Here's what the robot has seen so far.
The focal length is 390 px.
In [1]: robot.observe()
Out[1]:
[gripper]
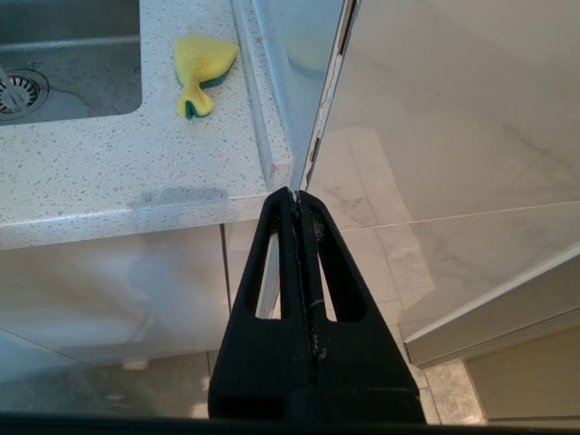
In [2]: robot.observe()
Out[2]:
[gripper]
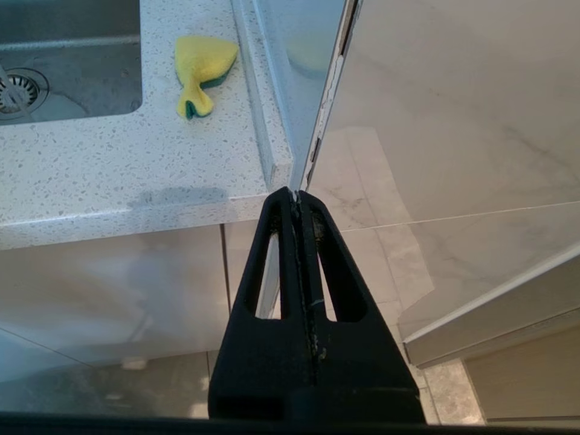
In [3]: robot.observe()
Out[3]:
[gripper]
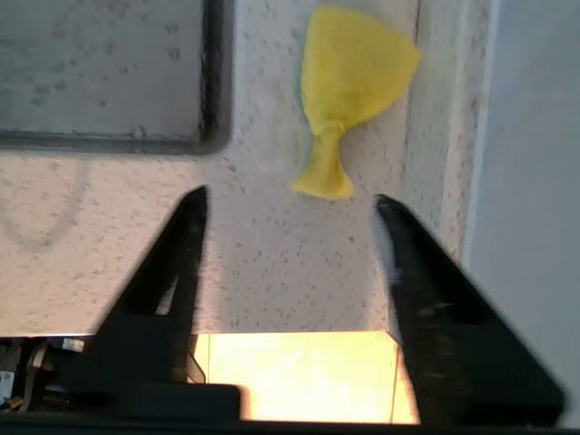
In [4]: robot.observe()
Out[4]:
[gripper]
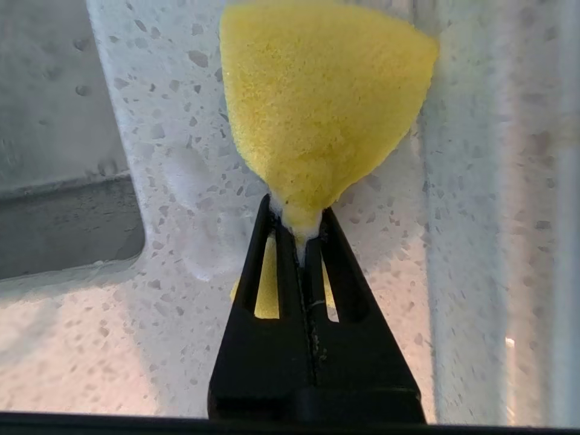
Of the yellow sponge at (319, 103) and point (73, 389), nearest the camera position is the yellow sponge at (319, 103).
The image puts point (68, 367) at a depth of 0.146 m.
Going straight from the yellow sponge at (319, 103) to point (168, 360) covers 0.113 m.
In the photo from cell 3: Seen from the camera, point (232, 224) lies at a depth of 0.224 m.
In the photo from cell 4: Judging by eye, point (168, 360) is 0.150 m from the camera.
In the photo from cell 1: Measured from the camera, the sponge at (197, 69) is 0.349 m away.
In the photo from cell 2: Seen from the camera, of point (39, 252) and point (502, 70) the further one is point (39, 252).
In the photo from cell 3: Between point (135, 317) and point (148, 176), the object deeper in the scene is point (148, 176).
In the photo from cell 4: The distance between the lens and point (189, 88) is 0.126 m.
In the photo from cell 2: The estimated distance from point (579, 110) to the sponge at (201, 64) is 0.288 m.
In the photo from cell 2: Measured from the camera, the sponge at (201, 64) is 0.349 m away.
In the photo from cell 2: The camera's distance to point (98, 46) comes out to 0.642 m.
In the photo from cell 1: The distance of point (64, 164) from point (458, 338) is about 0.932 m.
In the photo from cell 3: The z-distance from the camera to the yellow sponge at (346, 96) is 0.207 m.
